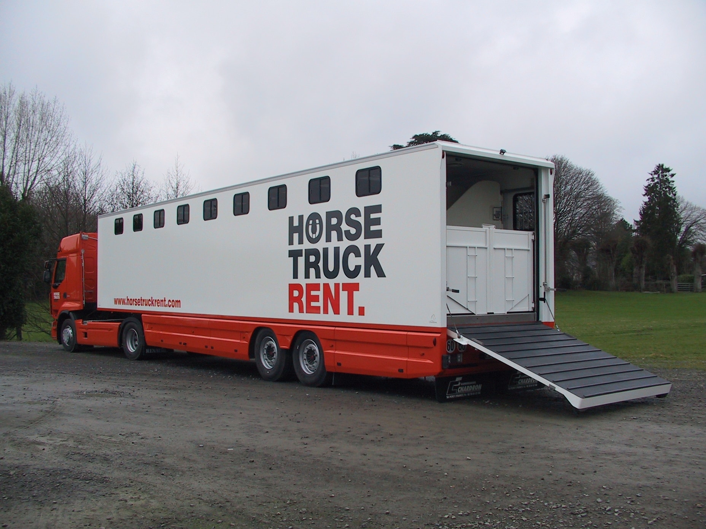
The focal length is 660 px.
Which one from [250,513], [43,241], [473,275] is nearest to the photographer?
[250,513]

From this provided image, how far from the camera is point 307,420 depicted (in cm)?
809

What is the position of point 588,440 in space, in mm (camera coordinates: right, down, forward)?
(2472, 1846, 6902)

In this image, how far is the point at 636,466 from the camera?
590 centimetres

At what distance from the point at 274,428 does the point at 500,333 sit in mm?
3489

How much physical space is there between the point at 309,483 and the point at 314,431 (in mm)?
1991

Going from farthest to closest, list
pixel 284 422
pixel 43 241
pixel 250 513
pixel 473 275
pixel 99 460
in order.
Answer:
pixel 43 241 > pixel 473 275 > pixel 284 422 > pixel 99 460 > pixel 250 513

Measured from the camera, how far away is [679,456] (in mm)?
6199

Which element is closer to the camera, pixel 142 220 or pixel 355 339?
pixel 355 339

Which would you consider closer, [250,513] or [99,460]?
[250,513]

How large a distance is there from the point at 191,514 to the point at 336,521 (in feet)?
3.52

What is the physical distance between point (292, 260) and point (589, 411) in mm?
5267

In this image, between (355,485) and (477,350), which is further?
(477,350)

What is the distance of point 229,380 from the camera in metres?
12.0

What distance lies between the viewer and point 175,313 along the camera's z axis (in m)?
14.0

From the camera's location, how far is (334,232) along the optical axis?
10383mm

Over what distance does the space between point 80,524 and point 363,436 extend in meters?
3.34

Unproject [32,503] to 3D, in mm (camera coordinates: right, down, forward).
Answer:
(-2468, 1841, 5066)

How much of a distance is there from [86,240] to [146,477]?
13.3 meters

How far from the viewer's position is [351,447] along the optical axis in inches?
267

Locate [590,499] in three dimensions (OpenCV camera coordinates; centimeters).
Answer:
(182, 180, 504)

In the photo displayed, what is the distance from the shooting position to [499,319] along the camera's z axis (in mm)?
9883

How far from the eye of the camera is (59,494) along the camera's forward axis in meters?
5.27
